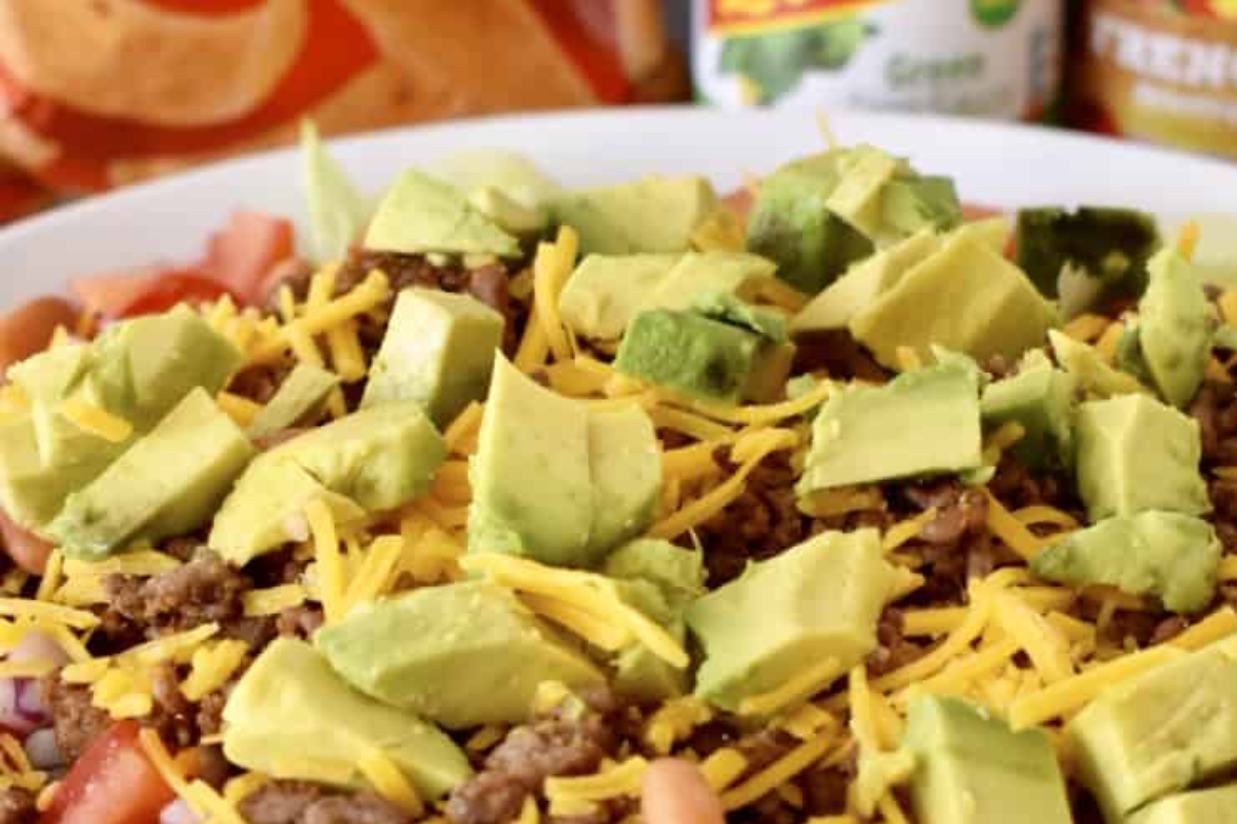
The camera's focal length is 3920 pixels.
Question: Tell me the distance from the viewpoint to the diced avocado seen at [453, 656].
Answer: 38.3 cm

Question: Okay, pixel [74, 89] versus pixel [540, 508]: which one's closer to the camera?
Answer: pixel [540, 508]

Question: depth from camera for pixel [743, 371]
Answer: 42.4 cm

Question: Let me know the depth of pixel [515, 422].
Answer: 40.5 cm

